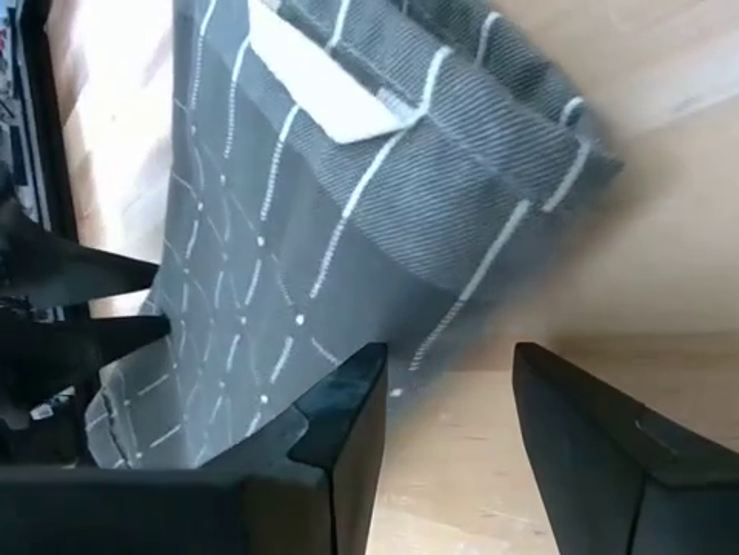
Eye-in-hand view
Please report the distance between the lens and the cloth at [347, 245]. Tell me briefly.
Its depth is about 110 millimetres.
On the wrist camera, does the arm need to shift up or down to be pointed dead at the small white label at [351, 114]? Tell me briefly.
Move the hand up.
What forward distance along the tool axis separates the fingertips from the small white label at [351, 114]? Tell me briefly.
12 millimetres in the pointing direction.
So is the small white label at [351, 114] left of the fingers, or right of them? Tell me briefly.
Going by the photo, left.
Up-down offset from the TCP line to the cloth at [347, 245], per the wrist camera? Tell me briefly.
Shift 23 millimetres up to line up.
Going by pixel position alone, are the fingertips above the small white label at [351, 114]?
No.
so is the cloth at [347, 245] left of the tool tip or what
yes
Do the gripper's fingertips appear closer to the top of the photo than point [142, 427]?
Yes.
